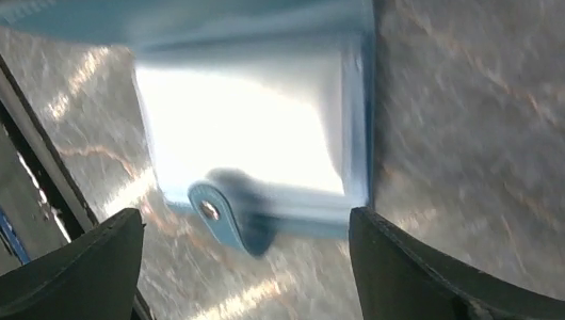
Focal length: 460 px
measured depth of the surface at (528, 302): 0.077 m
the surface at (44, 59) range from camera: 0.259 m
the surface at (207, 189) or the surface at (37, 47) in front: the surface at (207, 189)
the surface at (236, 116) depth value: 0.189 m
depth to the surface at (86, 88): 0.247 m
